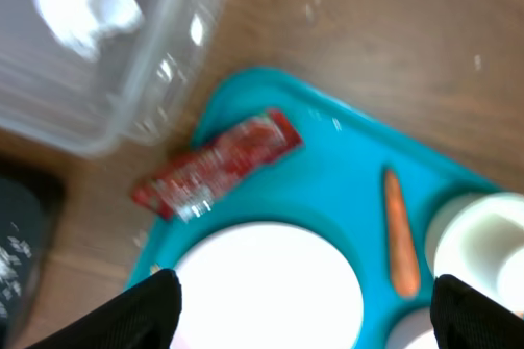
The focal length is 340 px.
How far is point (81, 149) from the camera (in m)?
0.19
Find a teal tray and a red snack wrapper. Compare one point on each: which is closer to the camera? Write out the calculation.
Teal tray: at (317, 192), depth ≈ 31.9 cm
Red snack wrapper: at (189, 183), depth ≈ 27.8 cm
Compare the depths: 27.8 < 31.9
Answer: red snack wrapper
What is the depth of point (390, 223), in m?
0.32
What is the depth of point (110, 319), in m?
0.06
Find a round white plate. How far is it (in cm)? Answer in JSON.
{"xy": [272, 291], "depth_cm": 32.9}
